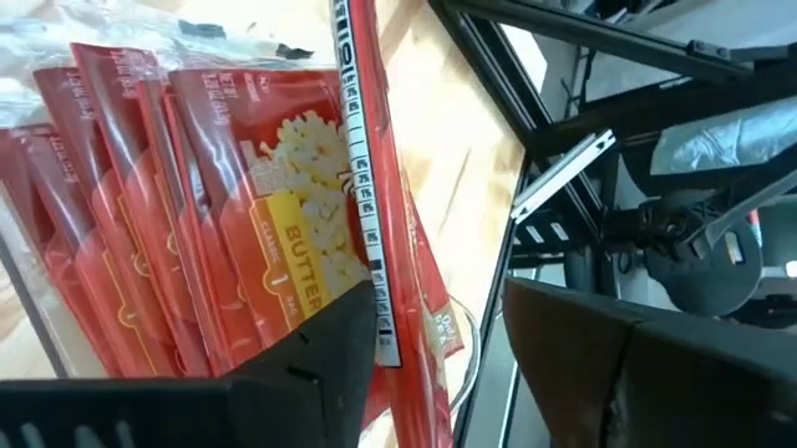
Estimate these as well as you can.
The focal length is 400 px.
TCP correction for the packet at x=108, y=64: Left: 12 centimetres, then up: 6 centimetres.
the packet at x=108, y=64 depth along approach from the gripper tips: 6 centimetres.
